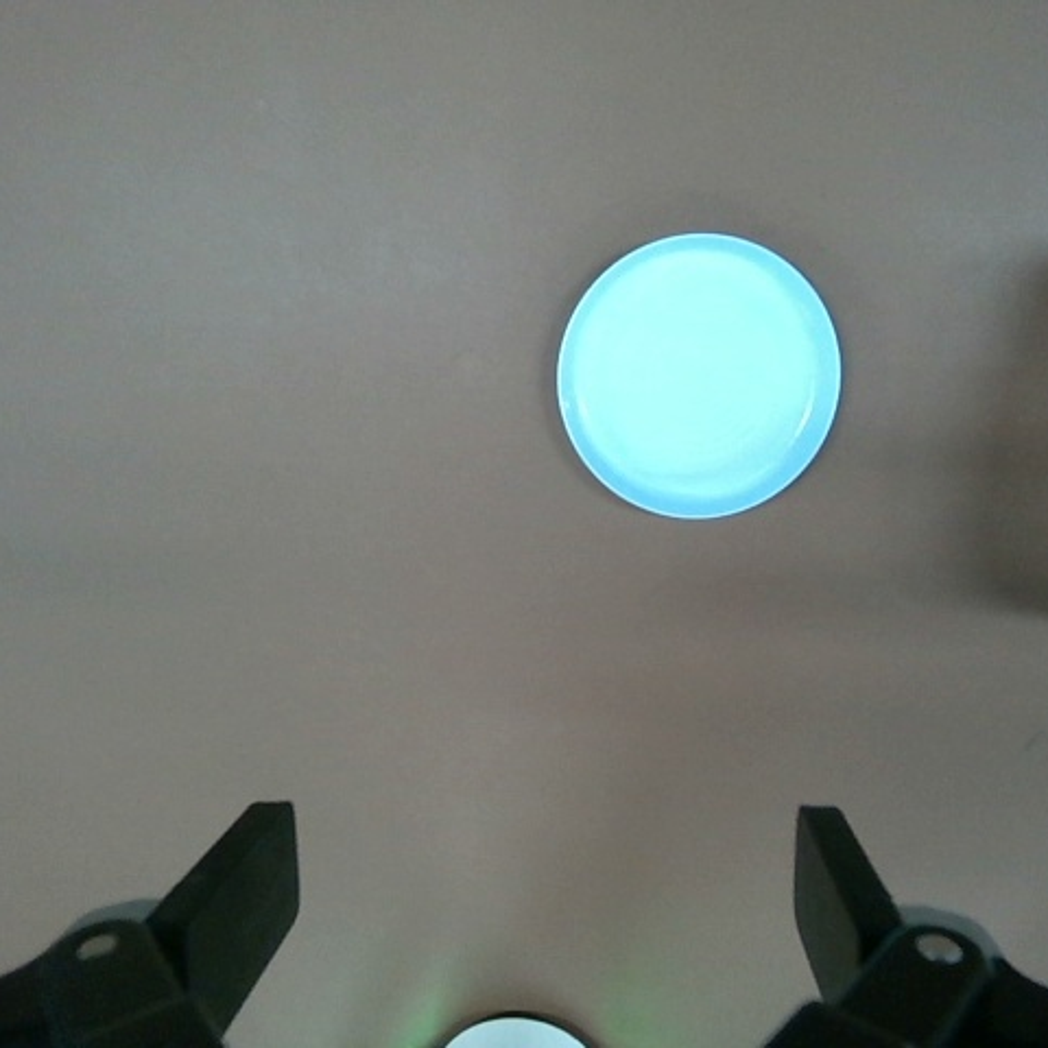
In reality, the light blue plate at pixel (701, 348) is 18.5 cm wide.
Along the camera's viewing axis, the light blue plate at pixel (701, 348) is 56.2 cm out.
